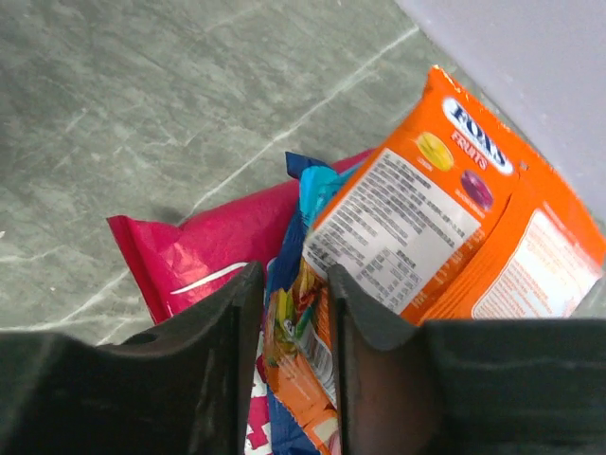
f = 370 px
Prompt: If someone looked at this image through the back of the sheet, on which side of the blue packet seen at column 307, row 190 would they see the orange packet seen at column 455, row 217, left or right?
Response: left

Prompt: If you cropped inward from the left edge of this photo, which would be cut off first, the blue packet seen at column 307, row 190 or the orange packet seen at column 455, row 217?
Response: the blue packet

